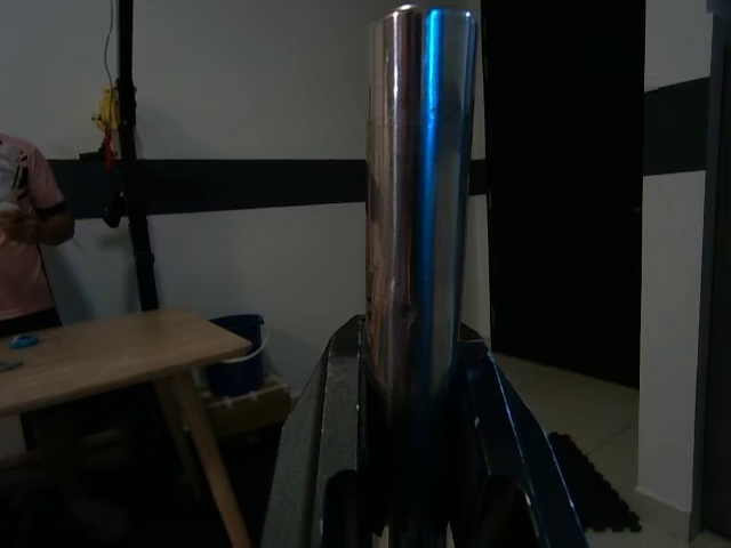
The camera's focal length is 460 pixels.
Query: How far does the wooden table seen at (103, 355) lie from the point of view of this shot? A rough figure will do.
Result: 38 in
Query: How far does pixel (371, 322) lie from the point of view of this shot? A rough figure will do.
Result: 3 in
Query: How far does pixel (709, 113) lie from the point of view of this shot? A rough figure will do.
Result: 39 in
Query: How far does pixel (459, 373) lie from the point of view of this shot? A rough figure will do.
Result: 3 in
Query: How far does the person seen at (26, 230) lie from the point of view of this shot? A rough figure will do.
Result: 44 in
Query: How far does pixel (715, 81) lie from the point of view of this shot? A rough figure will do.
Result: 39 in
